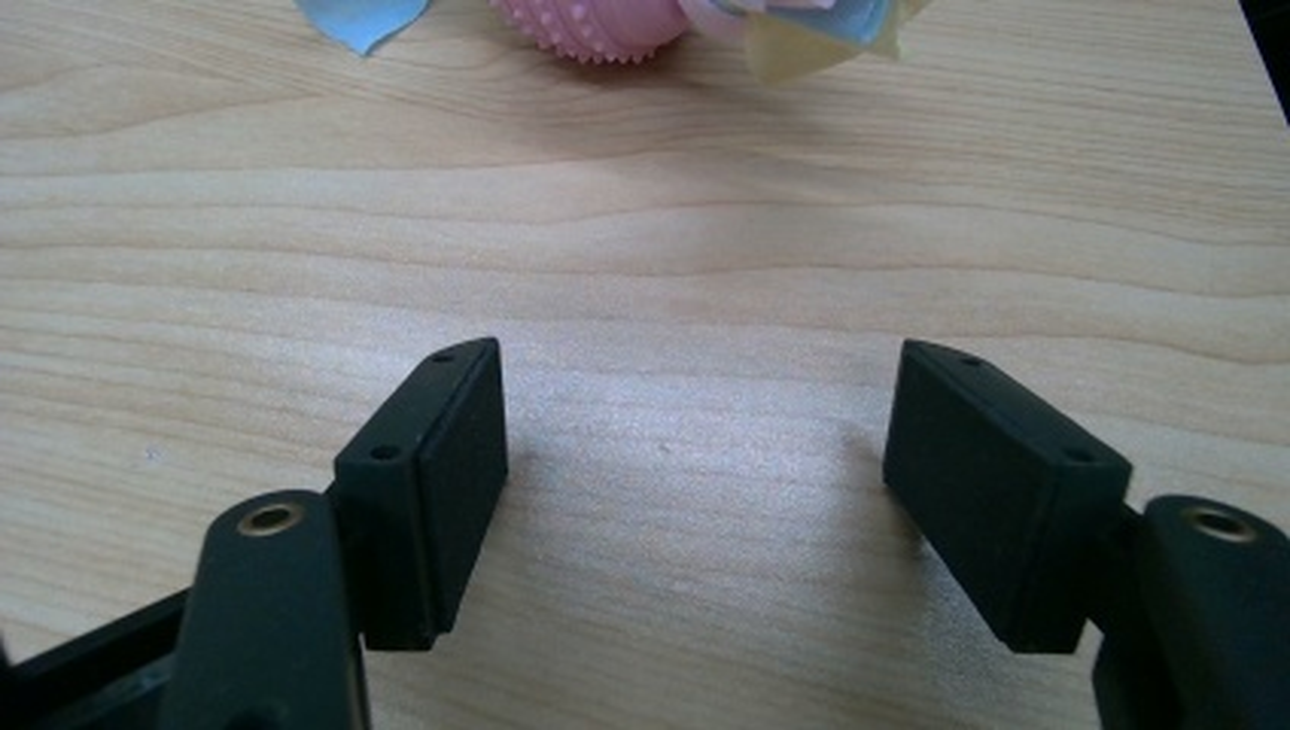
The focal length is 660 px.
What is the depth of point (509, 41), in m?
0.16
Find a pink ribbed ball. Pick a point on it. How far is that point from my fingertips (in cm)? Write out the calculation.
Where the fingertips would meet: pixel (696, 403), depth ≈ 11.2 cm
Pink ribbed ball: pixel (597, 31), depth ≈ 13.2 cm
Ahead = object depth − fingertip depth = 13.2 − 11.2 = 2.0 cm
Right of the fingertips ≈ -1.8 cm
Down from the fingertips ≈ -7.3 cm
Total distance = √(ahead² + right² + down²) = √(2.0² + (-1.8)² + (-7.3)²) = 7.8 cm
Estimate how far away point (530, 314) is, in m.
0.12
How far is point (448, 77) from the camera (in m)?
0.15
